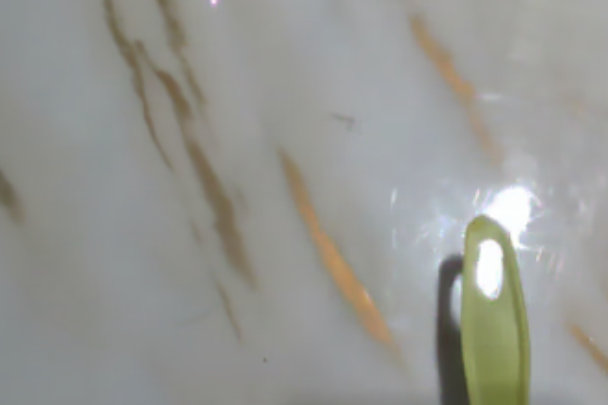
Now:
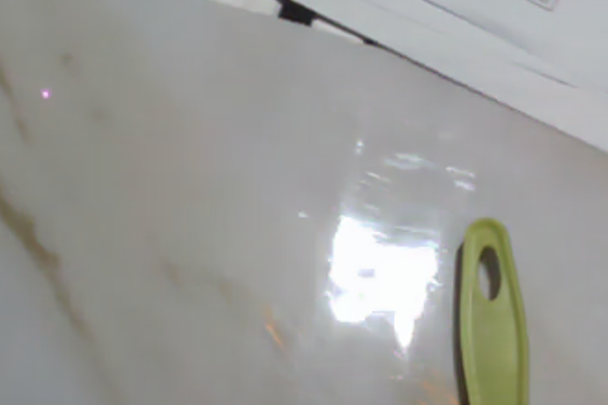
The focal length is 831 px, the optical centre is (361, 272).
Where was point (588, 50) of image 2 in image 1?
out of view
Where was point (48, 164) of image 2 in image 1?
[465, 4]
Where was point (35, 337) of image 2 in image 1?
[452, 159]
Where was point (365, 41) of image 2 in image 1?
out of view
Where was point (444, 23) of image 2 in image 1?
out of view
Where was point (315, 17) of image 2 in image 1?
out of view
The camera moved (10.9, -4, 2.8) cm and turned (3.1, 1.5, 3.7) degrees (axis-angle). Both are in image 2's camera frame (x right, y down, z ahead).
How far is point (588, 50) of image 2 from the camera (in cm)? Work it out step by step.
Same point in image 1: out of view, so can't triangulate
Depth ≈ 23.8 cm
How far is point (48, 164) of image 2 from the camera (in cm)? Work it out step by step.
Same point in image 1: (465, 4)
Lens distortion: small
Without the rotation = (465, 4) rotated by (-3.1, -1.5, -3.7) degrees = (426, 48)
Parallax in x = 426 - 48 = 378 px
Pixels from centre = 426 - 361 = 65 px
Depth = (focal length * move right - pixels from centre * move ahead) / parallax = (831 * 10.9 - 65 * 2.8) / 378 = (9057.9 - 182) / 378 = 8875.9 / 378 = 23.5 cm
